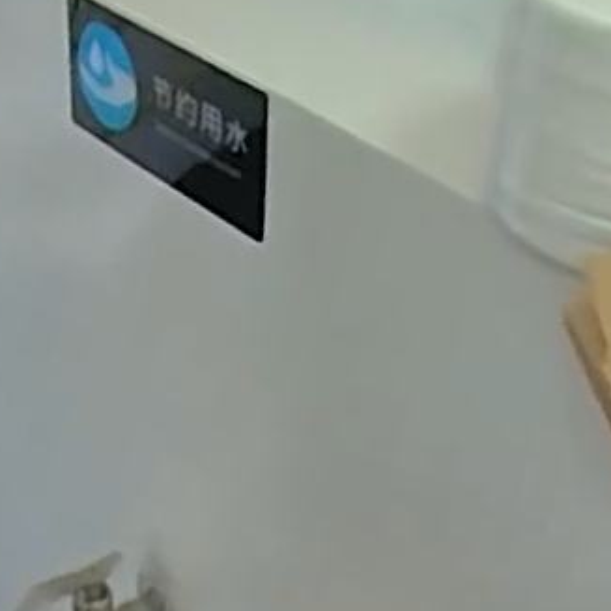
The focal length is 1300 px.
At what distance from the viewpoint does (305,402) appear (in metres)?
0.89

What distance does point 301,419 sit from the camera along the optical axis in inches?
35.52

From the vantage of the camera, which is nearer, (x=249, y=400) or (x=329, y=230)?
(x=329, y=230)

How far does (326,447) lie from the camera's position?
892 mm

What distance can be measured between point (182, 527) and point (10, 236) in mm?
876

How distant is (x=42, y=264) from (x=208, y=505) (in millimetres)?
845

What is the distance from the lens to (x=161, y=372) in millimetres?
985

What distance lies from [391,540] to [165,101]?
32.3 centimetres

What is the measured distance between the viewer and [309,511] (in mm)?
911

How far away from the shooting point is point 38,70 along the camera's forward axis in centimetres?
166.7

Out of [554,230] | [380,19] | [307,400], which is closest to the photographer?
[554,230]

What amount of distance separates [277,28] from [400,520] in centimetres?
34.9

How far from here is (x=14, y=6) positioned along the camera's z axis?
5.448ft

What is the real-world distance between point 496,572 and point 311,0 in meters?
0.38

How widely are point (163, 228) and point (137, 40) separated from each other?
229mm

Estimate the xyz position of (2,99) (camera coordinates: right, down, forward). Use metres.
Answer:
(-0.388, -0.265, 1.720)

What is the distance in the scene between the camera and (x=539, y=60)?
1.546ft

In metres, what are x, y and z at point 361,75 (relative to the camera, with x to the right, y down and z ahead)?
(0.038, -0.152, 0.865)

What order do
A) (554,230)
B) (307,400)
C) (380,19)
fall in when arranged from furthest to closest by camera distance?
(307,400) → (380,19) → (554,230)

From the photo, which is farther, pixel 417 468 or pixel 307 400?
pixel 307 400

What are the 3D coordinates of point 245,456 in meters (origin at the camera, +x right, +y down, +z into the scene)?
(-0.043, 0.110, 0.953)

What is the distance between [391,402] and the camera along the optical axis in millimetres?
819

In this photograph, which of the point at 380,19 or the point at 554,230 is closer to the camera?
the point at 554,230
